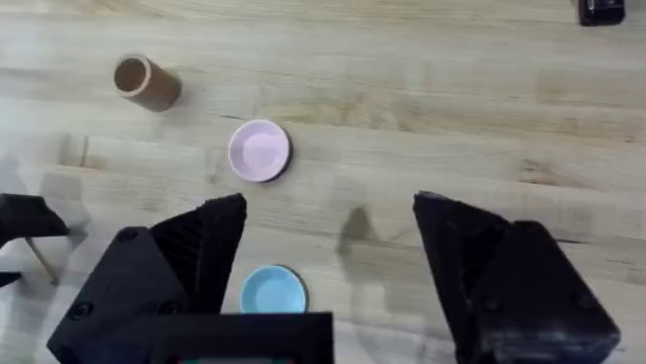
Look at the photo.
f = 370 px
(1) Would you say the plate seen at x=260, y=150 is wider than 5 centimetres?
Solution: Yep
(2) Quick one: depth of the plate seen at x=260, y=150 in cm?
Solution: 46.4
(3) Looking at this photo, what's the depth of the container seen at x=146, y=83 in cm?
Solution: 44.9
